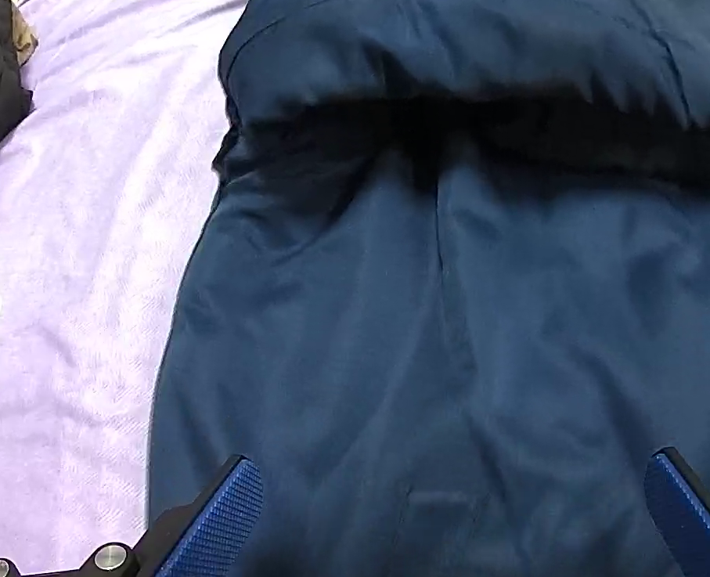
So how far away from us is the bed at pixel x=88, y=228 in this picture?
239 millimeters.
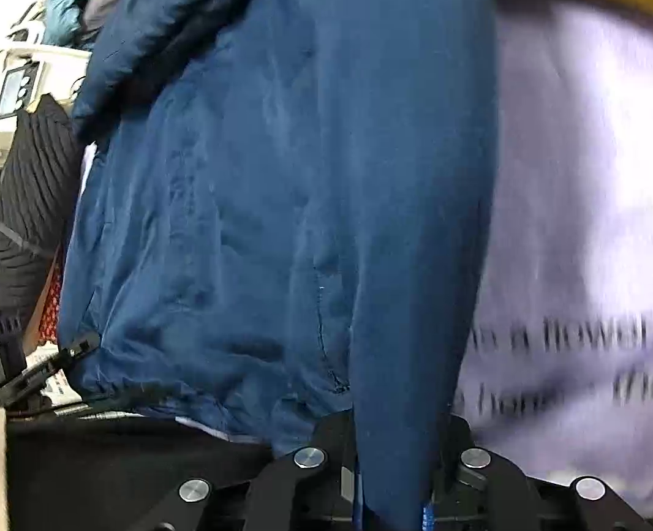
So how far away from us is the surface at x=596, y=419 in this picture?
119 millimeters.
